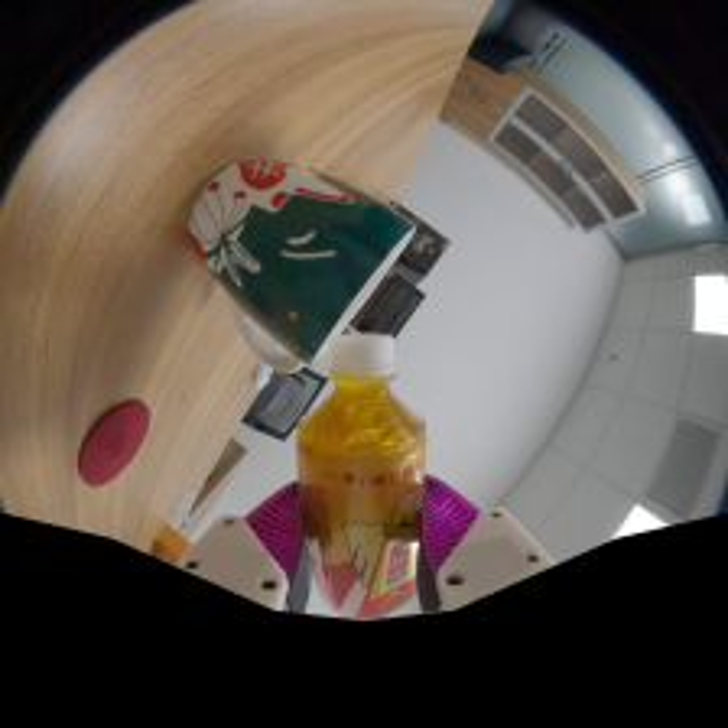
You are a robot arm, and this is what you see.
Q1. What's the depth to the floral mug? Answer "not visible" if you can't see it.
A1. 9.9 cm

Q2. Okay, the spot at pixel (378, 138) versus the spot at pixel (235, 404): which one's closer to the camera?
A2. The spot at pixel (378, 138)

